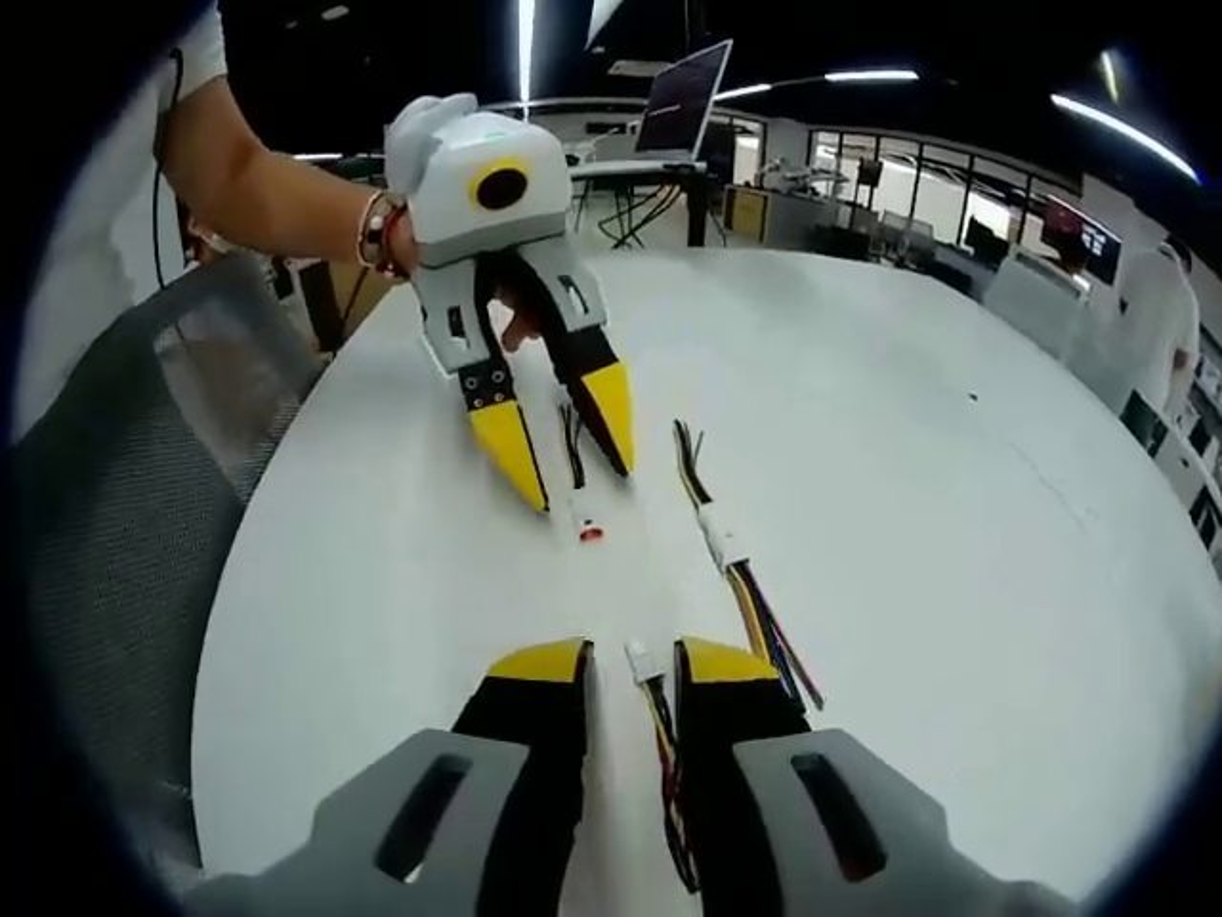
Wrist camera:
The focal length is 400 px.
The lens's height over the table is 14 centimetres.
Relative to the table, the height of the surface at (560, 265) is 9 centimetres.
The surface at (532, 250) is 10 centimetres above the table.
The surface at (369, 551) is 0 centimetres above the table.
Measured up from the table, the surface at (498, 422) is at 4 centimetres.
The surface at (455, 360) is 6 centimetres above the table.
